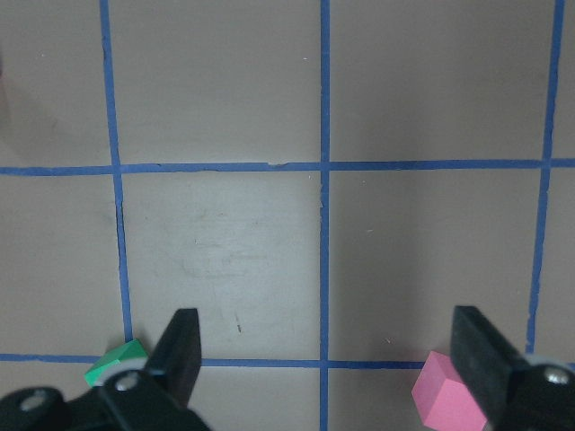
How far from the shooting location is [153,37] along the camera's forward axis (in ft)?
1.510

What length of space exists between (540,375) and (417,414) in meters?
0.470

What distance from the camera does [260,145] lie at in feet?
1.550

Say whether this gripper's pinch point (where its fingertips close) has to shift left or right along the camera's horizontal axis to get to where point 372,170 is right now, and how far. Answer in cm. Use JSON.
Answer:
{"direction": "right", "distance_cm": 7.5}

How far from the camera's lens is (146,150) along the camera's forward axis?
0.481m

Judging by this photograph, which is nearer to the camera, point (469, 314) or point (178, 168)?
point (469, 314)

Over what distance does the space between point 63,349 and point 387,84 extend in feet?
1.654

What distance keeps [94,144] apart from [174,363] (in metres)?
0.433

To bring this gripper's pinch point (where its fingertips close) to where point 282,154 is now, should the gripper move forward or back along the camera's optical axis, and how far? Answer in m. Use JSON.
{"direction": "forward", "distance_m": 0.313}

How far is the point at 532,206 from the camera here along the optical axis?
0.465 m

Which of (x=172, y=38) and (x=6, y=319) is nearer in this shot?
(x=172, y=38)

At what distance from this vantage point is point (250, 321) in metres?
0.506

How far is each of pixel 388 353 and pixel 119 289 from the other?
0.334 metres

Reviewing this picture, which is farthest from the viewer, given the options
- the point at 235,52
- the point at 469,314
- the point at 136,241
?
the point at 136,241

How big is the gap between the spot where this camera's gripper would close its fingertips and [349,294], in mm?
343

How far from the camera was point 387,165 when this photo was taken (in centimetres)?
46.8

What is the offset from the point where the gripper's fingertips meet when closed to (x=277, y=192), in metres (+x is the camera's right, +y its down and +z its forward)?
(-0.032, -0.063, 0.320)

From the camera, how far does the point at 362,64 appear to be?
0.452 metres

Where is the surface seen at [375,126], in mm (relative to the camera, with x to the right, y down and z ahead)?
(88, -97, 462)

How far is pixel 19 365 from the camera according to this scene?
533 millimetres

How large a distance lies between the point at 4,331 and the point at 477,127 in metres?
0.617

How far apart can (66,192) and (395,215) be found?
1.262 ft

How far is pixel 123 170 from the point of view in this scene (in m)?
0.486

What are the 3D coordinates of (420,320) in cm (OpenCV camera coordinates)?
(14.7, 12.5, 49.3)

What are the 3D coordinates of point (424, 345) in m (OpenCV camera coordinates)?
(0.154, 0.156, 0.498)

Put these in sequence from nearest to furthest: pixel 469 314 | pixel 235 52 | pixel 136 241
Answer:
pixel 469 314 → pixel 235 52 → pixel 136 241

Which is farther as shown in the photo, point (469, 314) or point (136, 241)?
point (136, 241)
